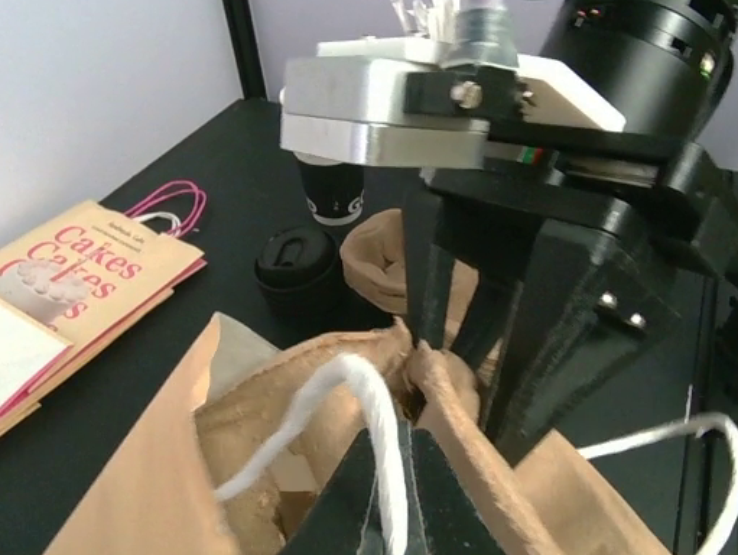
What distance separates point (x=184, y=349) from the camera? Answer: Point (x=184, y=349) sits about 559 millimetres away.
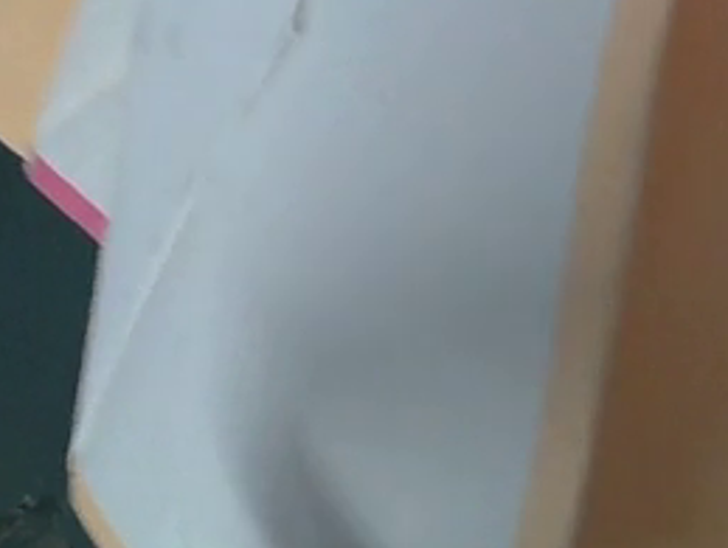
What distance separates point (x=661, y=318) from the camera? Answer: Point (x=661, y=318) sits about 115 millimetres away.
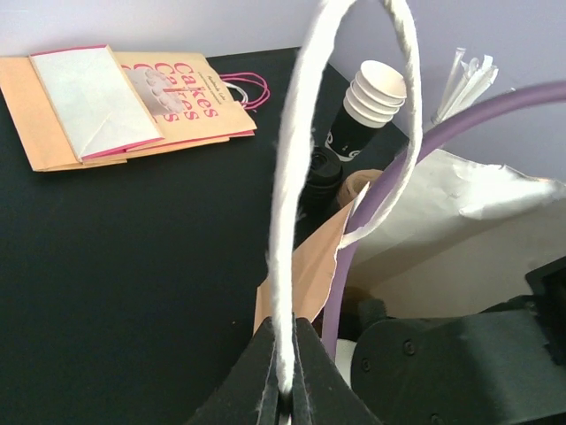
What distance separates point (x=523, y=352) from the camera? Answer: Point (x=523, y=352) sits about 131 millimetres away.
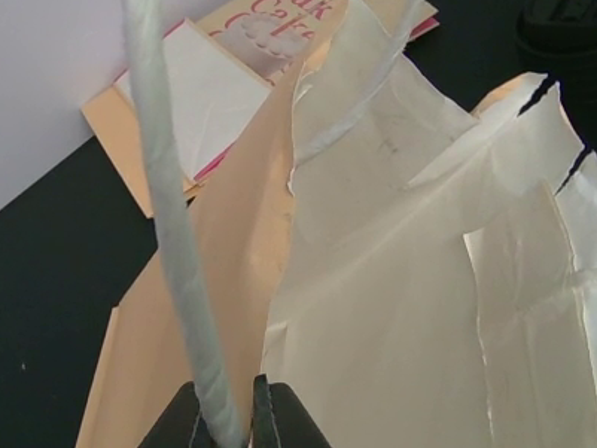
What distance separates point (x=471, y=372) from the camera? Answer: Point (x=471, y=372) sits about 349 millimetres away.
